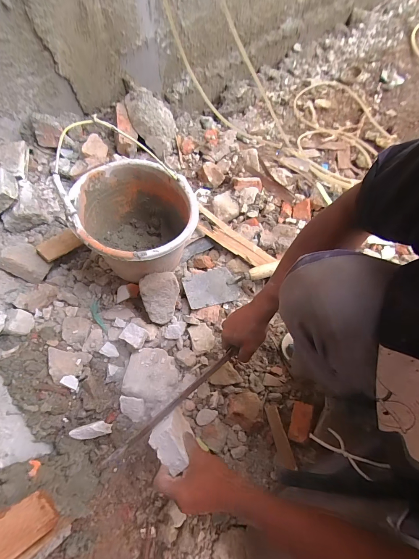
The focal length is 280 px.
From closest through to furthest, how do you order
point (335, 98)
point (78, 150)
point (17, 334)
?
point (17, 334)
point (78, 150)
point (335, 98)

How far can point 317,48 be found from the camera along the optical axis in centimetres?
129.7

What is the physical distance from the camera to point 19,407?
54.4cm

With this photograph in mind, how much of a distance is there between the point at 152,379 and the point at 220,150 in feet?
2.355

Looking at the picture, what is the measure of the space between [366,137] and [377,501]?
46.62 inches

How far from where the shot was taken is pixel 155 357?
1.951ft

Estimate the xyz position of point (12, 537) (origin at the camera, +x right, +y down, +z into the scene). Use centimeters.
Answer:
(-23.6, 30.9, 33.6)

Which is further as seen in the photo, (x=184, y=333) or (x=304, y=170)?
(x=304, y=170)

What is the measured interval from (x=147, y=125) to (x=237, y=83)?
1.949ft

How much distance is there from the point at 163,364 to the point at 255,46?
1381 millimetres

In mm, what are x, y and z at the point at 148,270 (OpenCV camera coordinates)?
(-134, -21, 614)

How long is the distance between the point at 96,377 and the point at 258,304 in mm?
391

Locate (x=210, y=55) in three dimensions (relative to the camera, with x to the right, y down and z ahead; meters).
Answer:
(0.002, -0.872, 1.094)

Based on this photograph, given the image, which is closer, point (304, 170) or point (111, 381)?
point (111, 381)

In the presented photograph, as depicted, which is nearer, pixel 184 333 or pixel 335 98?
pixel 184 333

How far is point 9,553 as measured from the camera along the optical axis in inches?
12.80

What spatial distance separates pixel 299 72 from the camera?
128.8 cm

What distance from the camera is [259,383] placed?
2.049 feet

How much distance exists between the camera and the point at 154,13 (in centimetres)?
84.9

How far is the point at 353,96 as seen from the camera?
1.202 meters

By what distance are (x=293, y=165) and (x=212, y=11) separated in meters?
0.586

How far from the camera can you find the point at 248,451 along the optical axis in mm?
566

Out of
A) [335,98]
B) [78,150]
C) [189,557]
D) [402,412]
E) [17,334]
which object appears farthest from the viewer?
[335,98]
